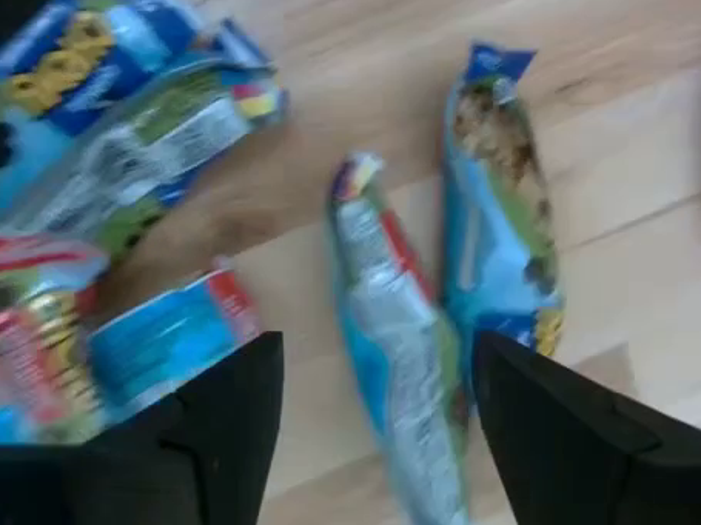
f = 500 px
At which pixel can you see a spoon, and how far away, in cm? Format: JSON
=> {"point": null, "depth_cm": null}
